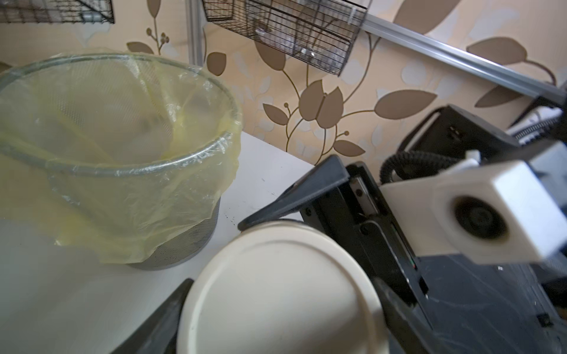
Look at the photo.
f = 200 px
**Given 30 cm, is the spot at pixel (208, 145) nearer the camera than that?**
Yep

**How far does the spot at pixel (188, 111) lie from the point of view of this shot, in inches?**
Approximately 14.2 in

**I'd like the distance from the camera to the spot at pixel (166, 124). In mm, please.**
Approximately 372 mm

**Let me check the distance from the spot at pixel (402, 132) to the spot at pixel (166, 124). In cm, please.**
Approximately 63.5 cm

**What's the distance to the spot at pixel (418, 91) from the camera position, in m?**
Approximately 0.538 m

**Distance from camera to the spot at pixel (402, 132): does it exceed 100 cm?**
Nope

